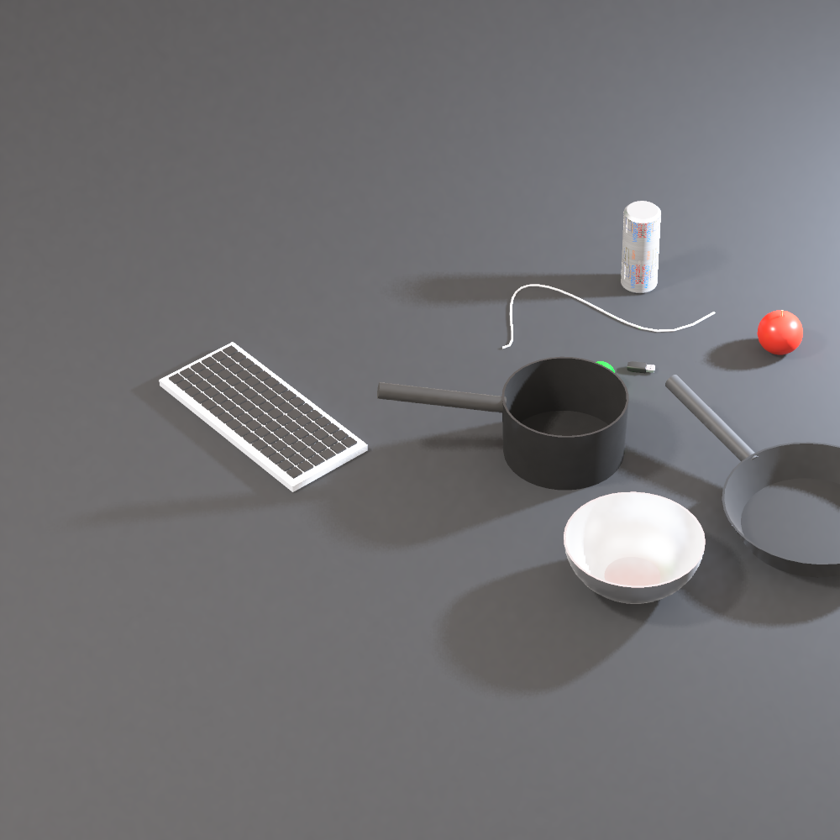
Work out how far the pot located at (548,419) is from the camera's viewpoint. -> Roughly 12.2 ft from the viewpoint.
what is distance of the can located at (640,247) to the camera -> I'd say 12.7 ft.
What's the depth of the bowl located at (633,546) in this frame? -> I'd estimate 11.5 ft.
